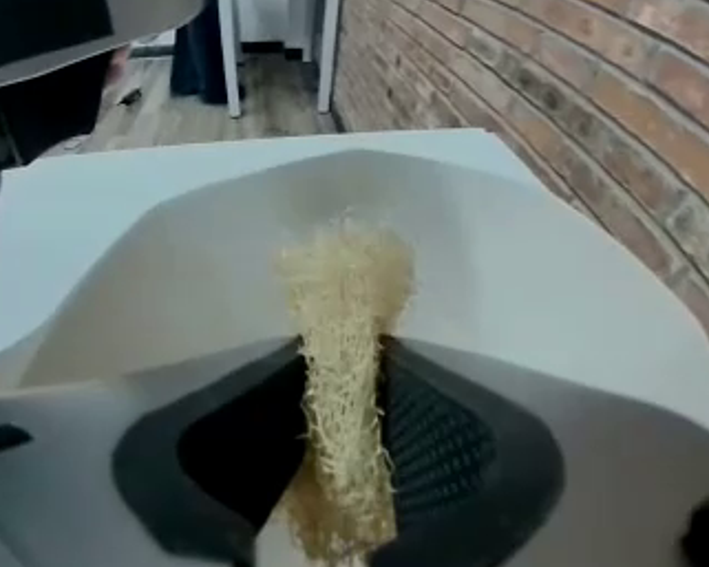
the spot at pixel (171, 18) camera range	8 cm
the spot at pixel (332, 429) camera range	11 cm
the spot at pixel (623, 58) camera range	28 cm
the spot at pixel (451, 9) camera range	54 cm
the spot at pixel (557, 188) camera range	45 cm
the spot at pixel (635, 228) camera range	35 cm
